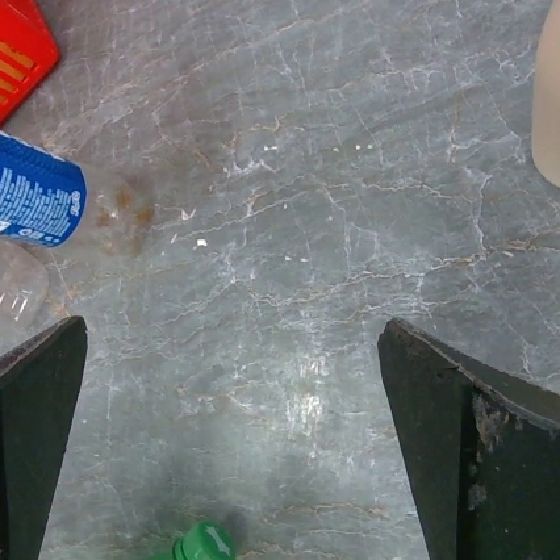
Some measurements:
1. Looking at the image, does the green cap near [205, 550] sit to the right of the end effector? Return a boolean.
False
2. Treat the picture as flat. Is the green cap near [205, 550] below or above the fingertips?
The green cap near [205, 550] appears below the fingertips in the picture.
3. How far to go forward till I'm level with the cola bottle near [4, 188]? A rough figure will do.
The along-axis distance from the fingertips to the cola bottle near [4, 188] works out to 120 millimetres.
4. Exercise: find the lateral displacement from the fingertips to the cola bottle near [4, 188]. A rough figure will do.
The sideways correction needed to align the end effector with the cola bottle near [4, 188] is 117 millimetres left.
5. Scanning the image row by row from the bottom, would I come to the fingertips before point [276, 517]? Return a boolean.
False.
